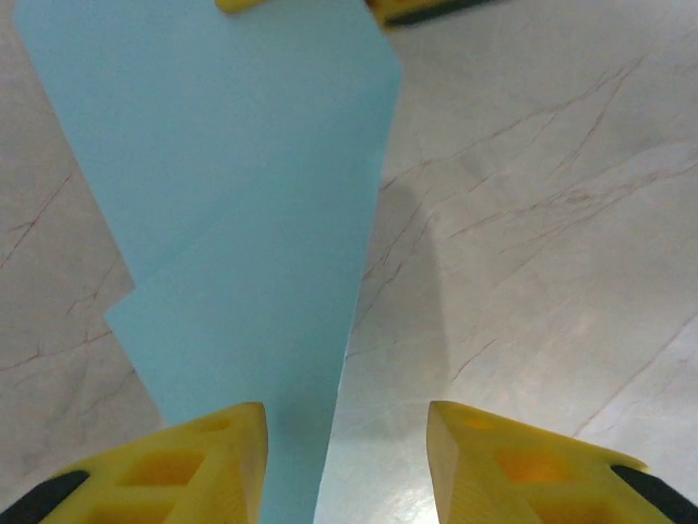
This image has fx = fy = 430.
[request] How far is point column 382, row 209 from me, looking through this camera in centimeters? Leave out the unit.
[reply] 13.2
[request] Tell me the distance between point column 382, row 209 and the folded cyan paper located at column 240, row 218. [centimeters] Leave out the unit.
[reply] 4.4
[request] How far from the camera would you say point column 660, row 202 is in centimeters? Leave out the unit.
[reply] 13.4
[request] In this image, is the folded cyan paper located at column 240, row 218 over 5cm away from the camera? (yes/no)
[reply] yes
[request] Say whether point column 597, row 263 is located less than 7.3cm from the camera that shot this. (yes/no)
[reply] no
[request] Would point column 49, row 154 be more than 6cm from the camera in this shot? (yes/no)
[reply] yes
